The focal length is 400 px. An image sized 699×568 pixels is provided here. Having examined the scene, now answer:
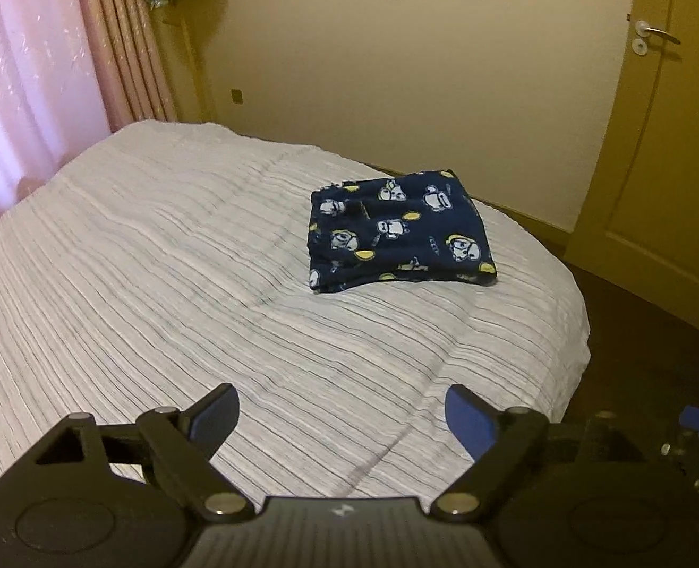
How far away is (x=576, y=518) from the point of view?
0.162ft

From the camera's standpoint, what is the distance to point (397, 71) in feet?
4.80

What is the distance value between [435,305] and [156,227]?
0.64 meters

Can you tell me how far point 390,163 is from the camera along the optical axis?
180.4cm

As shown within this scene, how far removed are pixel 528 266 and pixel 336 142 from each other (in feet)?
4.65

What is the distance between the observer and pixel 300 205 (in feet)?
2.79

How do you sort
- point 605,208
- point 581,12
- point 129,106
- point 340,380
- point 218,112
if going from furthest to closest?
point 218,112 → point 129,106 → point 605,208 → point 581,12 → point 340,380

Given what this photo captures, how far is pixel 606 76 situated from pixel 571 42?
0.546ft

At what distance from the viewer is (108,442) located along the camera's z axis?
0.08 metres

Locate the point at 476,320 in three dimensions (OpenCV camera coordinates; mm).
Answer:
(204, 58, 610)

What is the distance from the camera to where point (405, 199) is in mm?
723

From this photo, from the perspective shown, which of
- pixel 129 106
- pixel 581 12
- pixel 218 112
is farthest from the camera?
pixel 218 112

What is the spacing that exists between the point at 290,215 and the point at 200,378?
0.40 metres

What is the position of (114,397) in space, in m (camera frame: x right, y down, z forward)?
(-0.389, 0.187, 0.551)

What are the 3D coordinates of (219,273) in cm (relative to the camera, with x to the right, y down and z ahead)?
(-24.8, -2.2, 72.7)

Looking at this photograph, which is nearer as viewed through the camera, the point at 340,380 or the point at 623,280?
the point at 340,380

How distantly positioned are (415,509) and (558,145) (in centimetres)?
157.7

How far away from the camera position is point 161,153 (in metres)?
1.07

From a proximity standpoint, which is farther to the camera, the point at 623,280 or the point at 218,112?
the point at 218,112

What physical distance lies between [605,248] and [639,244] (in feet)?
0.49

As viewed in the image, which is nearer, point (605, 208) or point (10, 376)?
point (10, 376)

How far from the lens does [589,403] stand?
1.04 meters

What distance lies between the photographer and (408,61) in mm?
1404
